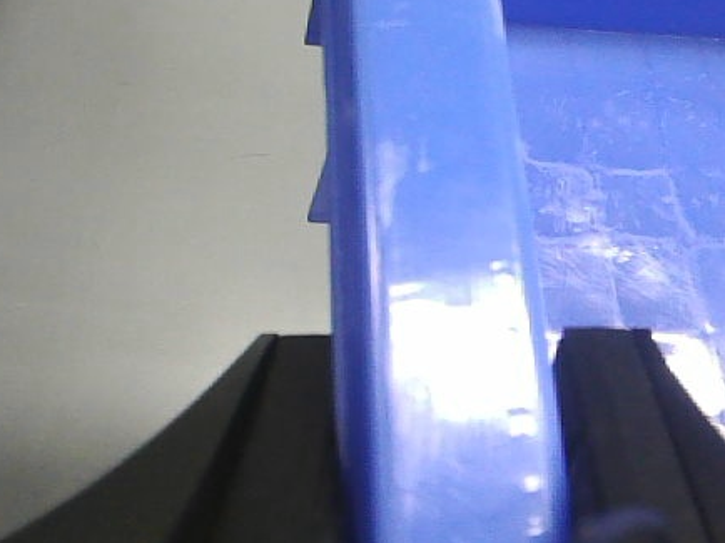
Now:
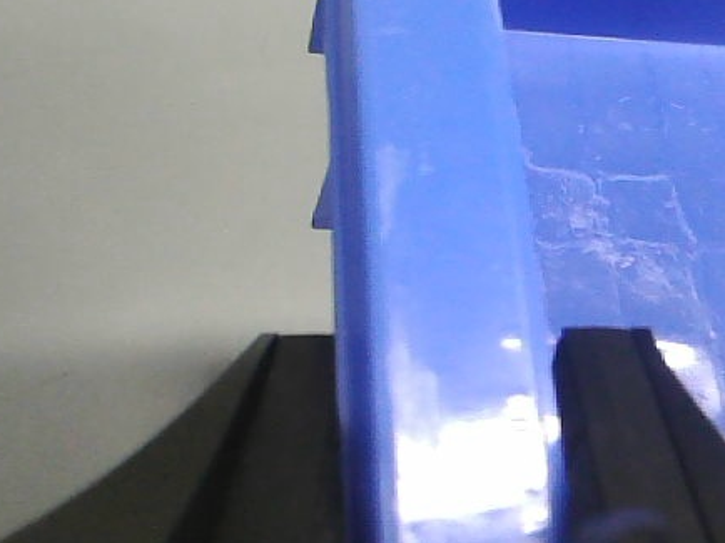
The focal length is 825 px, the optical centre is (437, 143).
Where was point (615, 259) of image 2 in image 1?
[613, 254]
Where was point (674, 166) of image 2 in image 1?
[677, 161]
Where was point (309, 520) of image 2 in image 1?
on the gripper
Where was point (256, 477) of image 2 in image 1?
on the gripper
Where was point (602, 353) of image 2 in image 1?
on the gripper
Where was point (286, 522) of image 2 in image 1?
on the gripper
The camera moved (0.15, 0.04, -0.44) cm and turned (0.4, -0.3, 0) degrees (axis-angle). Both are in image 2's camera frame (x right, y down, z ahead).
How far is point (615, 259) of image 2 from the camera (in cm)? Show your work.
Match in image 1: (613, 254)
Lens distortion: small
Corrected for the turn = (613, 254) rotated by (-0.4, 0.3, 0) degrees = (618, 260)
Disparity in x = 618 − 615 = 3 px, too small to triangulate
Depth ≈ 29.4 cm
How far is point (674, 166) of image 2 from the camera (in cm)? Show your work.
Match in image 1: (677, 161)
Lens distortion: small
Corrected for the turn = (677, 161) rotated by (-0.4, 0.3, 0) degrees = (682, 167)
Disparity in x = 682 − 674 = 8 px, too small to triangulate
Depth ≈ 31.3 cm
